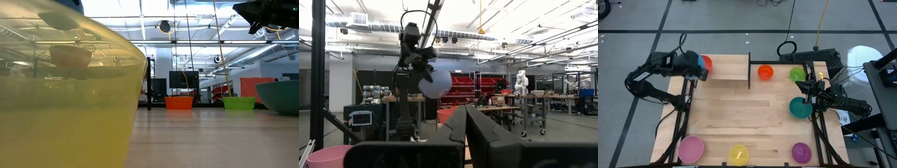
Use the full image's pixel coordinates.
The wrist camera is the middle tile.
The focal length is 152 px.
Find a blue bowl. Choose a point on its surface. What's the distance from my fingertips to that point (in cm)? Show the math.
Where the fingertips would meet: pixel (463, 110), depth ≈ 10.9 cm
Blue bowl: pixel (435, 84), depth ≈ 60.8 cm
Forward = object depth - fingertip depth = 60.8 - 10.9 = 49.9 cm
Right of the fingertips ≈ -6.5 cm
Down from the fingertips ≈ -2.2 cm
Total distance = sqrt(forward^2 + right^2 + down^2) = sqrt(49.9^2 + (-6.5)^2 + (-2.2)^2) = 50.4 cm
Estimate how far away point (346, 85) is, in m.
4.898
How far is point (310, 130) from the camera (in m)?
0.616
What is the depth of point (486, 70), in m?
5.425
